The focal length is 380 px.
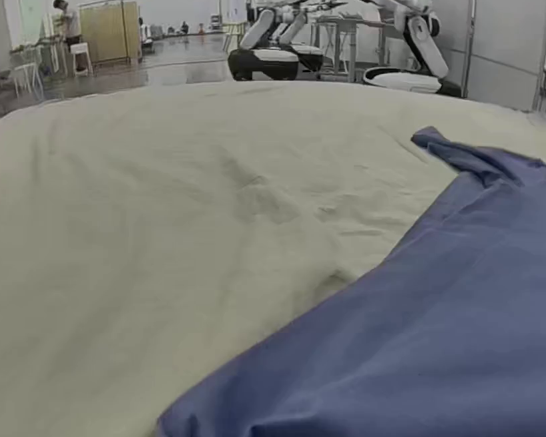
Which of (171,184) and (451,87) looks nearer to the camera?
(171,184)

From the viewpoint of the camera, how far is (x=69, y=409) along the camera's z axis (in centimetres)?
13.3

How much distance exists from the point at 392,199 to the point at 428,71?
2829mm

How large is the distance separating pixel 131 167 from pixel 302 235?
0.740 feet

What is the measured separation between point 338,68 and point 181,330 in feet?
16.95

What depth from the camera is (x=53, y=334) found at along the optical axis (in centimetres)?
17.3

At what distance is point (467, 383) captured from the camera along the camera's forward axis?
0.496ft

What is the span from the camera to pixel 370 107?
73.4 cm

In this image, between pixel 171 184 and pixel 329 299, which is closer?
pixel 329 299

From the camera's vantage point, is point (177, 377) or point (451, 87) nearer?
point (177, 377)

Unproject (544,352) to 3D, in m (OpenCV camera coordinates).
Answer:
(0.154, 0.064, 0.169)

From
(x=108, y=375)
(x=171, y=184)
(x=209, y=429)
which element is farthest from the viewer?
(x=171, y=184)

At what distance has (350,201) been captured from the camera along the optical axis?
0.33 meters

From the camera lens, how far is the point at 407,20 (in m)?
2.48

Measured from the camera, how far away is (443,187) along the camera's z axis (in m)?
0.38

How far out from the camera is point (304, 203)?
12.58 inches

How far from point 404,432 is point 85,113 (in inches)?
30.40

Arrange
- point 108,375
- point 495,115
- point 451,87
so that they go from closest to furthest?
point 108,375 → point 495,115 → point 451,87

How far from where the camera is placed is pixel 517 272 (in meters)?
0.23

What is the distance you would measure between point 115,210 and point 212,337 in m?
0.17

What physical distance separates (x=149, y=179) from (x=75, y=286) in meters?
0.17

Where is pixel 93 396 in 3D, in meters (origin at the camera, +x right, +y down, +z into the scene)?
(-0.079, 0.077, 0.141)

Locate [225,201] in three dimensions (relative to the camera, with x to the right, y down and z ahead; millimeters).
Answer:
(-39, -15, 320)
